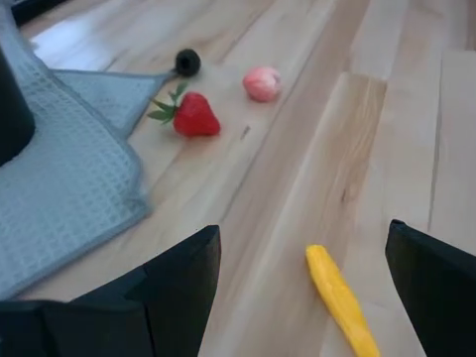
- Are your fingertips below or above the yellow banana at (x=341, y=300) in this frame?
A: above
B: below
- A
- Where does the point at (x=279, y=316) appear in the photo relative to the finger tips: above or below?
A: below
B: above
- A
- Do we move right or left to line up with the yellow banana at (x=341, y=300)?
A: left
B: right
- B
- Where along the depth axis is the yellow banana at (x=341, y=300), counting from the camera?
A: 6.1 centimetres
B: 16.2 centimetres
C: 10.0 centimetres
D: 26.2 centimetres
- B
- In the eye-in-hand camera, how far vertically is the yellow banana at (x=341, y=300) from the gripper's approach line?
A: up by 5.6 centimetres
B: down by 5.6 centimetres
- B
